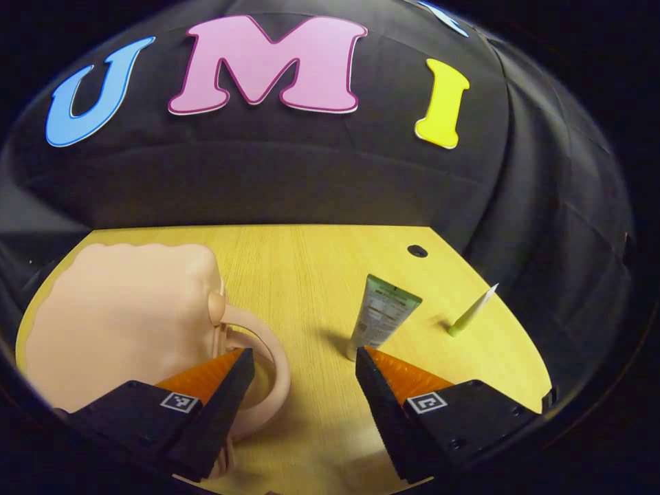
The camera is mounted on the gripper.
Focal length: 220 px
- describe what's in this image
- A gripper with orange pads reaches over a light wooden table holding a big pale pink object with a loop handle and two tubes, with colorful letters on a black curtain behind.
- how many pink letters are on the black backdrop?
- There is one pink letter.
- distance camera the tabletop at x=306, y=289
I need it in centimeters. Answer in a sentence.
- That's 38.2 cm.
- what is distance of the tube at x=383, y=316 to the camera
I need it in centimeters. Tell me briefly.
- 20.6 cm or so.
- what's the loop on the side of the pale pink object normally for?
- It's a handle, used for holding or lifting the object.
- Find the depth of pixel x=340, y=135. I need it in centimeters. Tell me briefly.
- Close to 39.9 cm.
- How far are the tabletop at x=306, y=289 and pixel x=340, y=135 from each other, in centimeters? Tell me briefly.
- Somewhere around 35.1 cm.
